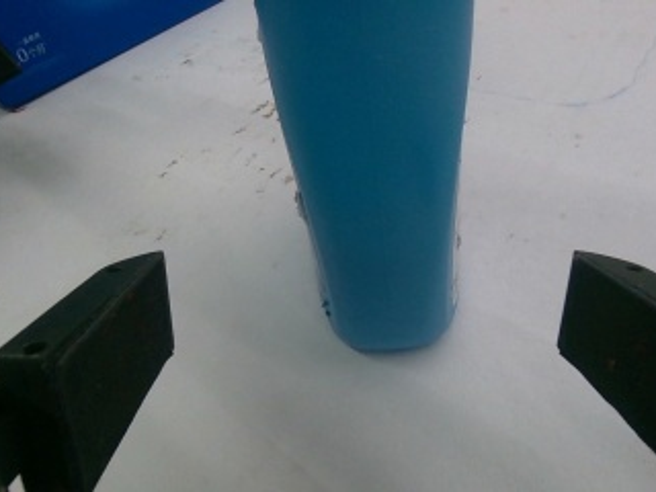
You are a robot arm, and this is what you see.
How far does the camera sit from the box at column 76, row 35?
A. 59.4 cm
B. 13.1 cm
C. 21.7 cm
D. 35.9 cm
D. 35.9 cm
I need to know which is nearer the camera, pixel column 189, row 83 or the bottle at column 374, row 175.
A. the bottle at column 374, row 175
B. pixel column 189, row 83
A. the bottle at column 374, row 175
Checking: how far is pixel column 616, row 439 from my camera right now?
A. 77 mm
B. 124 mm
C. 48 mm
B. 124 mm
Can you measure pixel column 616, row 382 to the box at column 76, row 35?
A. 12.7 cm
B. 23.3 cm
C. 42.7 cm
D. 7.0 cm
C. 42.7 cm
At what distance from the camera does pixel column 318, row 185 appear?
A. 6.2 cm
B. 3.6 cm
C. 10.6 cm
C. 10.6 cm
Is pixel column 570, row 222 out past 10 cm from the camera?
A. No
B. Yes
B. Yes
